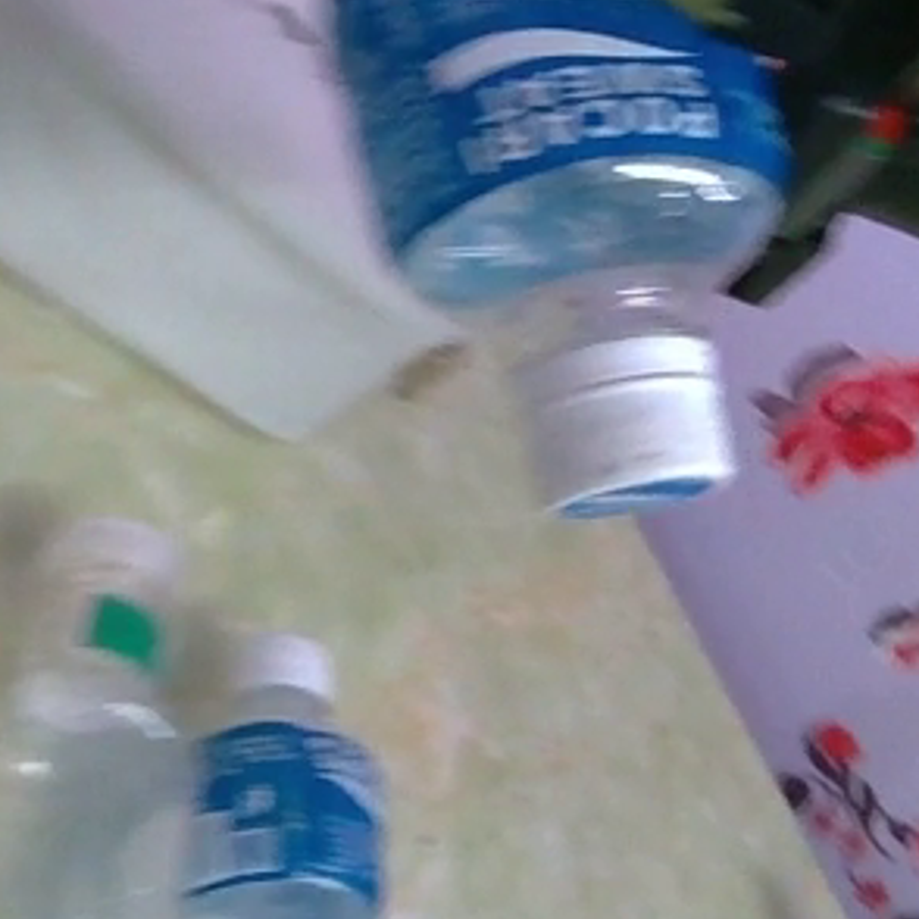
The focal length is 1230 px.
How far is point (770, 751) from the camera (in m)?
0.791
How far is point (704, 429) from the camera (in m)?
0.180
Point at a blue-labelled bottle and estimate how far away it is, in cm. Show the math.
Position in the image: (564, 110)
Edges: (353, 121), (692, 24)
Apparent span = √((692 - 353)² + (121 - 24)²) = 353 px
Actual span ≈ 5.2 cm
Depth = focal length × actual span / apparent span = 1230 × 5.2 / 353 = 18.1 cm
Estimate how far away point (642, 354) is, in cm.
17.9
